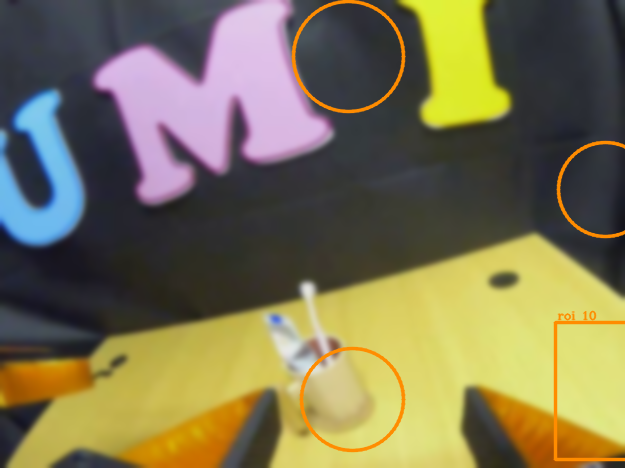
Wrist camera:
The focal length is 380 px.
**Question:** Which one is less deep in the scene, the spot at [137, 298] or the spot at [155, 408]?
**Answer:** the spot at [155, 408]

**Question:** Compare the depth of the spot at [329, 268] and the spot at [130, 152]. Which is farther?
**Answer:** the spot at [329, 268]

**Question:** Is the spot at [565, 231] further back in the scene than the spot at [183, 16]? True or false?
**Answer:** true

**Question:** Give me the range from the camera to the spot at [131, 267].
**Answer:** around 27.9 inches

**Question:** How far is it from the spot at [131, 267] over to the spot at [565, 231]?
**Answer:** around 36.1 inches

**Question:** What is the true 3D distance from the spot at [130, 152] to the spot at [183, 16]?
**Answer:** around 11.0 inches

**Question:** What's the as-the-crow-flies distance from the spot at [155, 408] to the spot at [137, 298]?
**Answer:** around 12.6 inches

